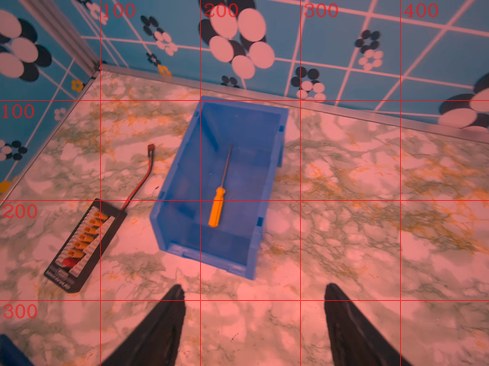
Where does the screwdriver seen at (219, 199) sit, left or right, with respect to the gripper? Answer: left
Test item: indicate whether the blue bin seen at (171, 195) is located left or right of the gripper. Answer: left
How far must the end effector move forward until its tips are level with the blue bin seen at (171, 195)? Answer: 20 centimeters
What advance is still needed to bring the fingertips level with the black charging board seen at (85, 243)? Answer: 22 centimeters
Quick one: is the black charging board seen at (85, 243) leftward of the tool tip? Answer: yes
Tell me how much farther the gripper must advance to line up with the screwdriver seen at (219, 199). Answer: 26 centimeters
